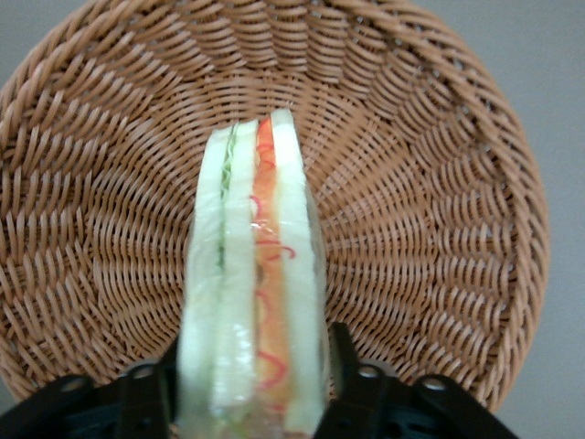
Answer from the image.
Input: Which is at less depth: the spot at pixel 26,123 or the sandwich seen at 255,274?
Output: The sandwich seen at 255,274.
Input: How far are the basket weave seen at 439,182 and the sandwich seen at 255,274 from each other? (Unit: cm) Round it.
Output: About 13 cm.
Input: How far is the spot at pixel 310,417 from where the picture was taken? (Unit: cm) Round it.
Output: About 12 cm.
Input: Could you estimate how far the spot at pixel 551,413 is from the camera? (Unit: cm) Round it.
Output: About 25 cm.
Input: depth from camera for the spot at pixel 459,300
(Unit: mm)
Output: About 202 mm.
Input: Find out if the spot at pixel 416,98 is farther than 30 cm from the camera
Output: No.
